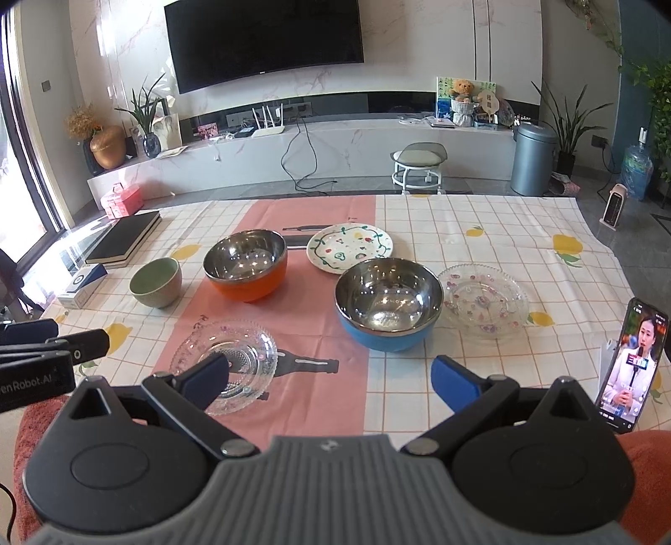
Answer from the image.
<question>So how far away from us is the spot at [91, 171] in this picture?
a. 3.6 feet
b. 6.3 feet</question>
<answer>b. 6.3 feet</answer>
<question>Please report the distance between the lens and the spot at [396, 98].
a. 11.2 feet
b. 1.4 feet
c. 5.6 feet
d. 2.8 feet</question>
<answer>c. 5.6 feet</answer>
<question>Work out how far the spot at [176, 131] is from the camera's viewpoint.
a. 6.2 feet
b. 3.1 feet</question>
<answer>a. 6.2 feet</answer>
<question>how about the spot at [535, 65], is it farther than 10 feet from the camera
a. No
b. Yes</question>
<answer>a. No</answer>
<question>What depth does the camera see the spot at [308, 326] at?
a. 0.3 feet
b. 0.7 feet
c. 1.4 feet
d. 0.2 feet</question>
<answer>c. 1.4 feet</answer>
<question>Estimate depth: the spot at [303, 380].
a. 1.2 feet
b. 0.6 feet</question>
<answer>a. 1.2 feet</answer>
